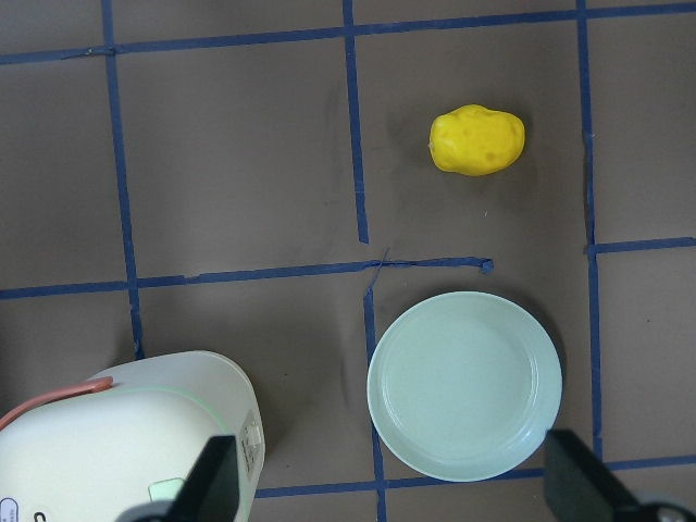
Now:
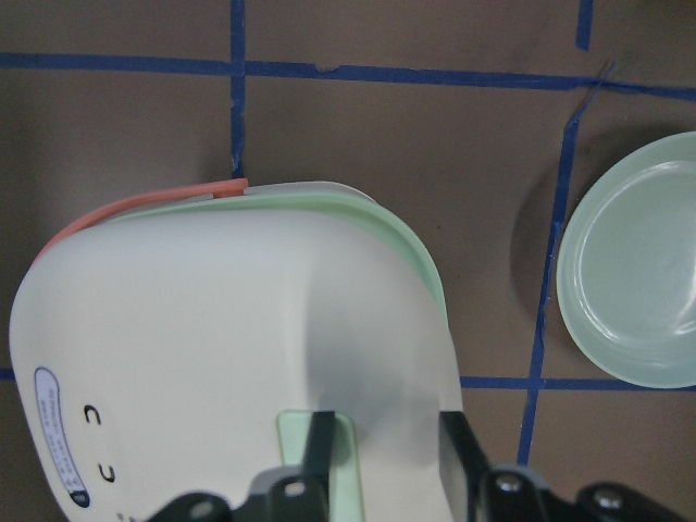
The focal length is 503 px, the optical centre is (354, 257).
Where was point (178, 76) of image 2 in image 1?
[94, 294]
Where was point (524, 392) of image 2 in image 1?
[374, 492]
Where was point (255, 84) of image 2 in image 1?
[144, 293]
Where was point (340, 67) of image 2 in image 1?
[201, 275]
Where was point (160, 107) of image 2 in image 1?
[83, 314]
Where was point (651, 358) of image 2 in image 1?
[462, 456]
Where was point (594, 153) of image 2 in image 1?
[388, 310]
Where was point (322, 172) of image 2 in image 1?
[197, 345]
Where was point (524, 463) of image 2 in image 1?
out of view
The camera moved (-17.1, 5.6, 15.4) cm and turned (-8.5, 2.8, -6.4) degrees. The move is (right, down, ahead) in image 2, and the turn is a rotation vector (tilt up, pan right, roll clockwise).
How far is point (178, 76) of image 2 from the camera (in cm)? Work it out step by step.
Same point in image 1: (94, 294)
Lens distortion: small
Corrected for the turn = (94, 294) rotated by (8.5, -2.8, 6.4) degrees = (62, 188)
Disparity in x = 62 - 178 = -116 px
Pixels from centre = 62 - 354 = -292 px
Depth = (focal length · move right - pixels from centre · move ahead) / disparity = (503 · (-17.1) - (-292) · 15.4) / (-116) = (-8601.3 - (-4496.8)) / (-116) = -4104.5 / (-116) = 35.4 cm
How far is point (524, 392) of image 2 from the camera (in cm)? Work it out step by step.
Same point in image 1: (374, 492)
Lens distortion: small
Corrected for the turn = (374, 492) rotated by (8.5, -2.8, 6.4) degrees = (328, 406)
Disparity in x = 328 - 524 = -196 px
Pixels from centre = 328 - 354 = -26 px
Depth = (focal length · move right - pixels from centre · move ahead) / disparity = (503 · (-17.1) - (-26) · 15.4) / (-196) = (-8601.3 - (-400.4)) / (-196) = -8200.9 / (-196) = 41.8 cm
